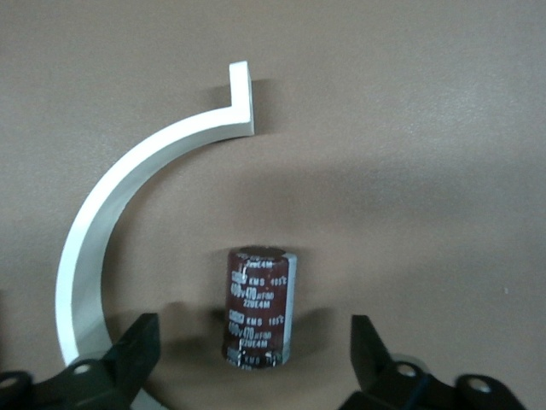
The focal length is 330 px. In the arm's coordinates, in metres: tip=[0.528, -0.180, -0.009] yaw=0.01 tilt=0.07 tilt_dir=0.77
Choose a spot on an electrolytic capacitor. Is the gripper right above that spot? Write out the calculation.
Electrolytic capacitor: pixel (261, 307)
Where the gripper would land: (254, 333)
Gap right in the image ≈ 0.003 m
Gap up in the image ≈ 0.022 m
Image right, in the arm's axes = (cos(yaw), sin(yaw)) = (cos(0.01), sin(0.01)) = (1.000, 0.010)
Image up, in the arm's axes = (-sin(yaw), cos(yaw)) = (-0.010, 1.000)
Move = gap right × image right + gap up × image up = 0.003 × (1.000, 0.010) + 0.022 × (-0.010, 1.000) = (0.003, 0.022) m
Target = tip + move = (0.528, -0.180) + (0.003, 0.022) = (0.531, -0.158) m
Distance to move = √(0.003² + 0.022²) = 0.022 m
Lined up (within 0.02 m)? 0.022 ≥ 0.02, so no
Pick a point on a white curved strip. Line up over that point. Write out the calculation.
White curved strip: pixel (110, 213)
Where the gripper would land: (254, 333)
Gap right in the image ≈ -0.061 m
Gap up in the image ≈ 0.062 m
Image right, in the arm's axes = (cos(yaw), sin(yaw)) = (cos(0.01), sin(0.01)) = (1.000, 0.010)
Image up, in the arm's axes = (-sin(yaw), cos(yaw)) = (-0.010, 1.000)
Move = gap right × image right + gap up × image up = -0.061 × (1.000, 0.010) + 0.062 × (-0.010, 1.000) = (-0.062, 0.061) m
Target = tip + move = (0.528, -0.180) + (-0.062, 0.061) = (0.466, -0.119) m
Distance to move = √((-0.062)² + 0.061²) = 0.087 m
Lined up before moving (within 0.02 m)? 0.087 ≥ 0.02, so no
